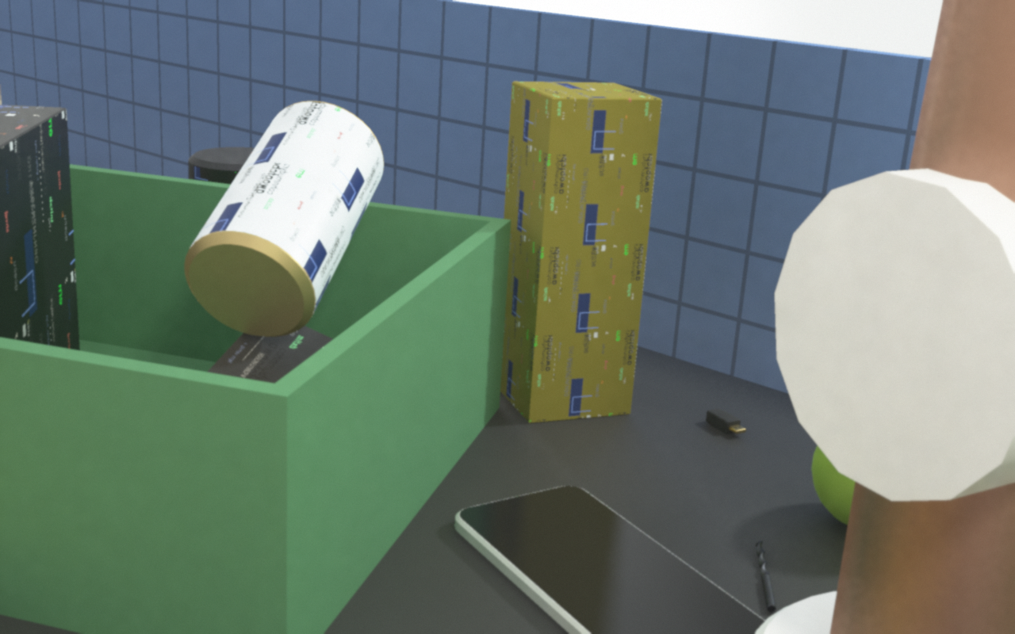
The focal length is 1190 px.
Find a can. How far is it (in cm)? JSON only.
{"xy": [285, 220], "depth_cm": 56.4}
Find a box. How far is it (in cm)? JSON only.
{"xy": [576, 246], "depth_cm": 69.3}
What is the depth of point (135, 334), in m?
0.788
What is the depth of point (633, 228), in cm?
70.2
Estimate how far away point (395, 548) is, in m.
0.569
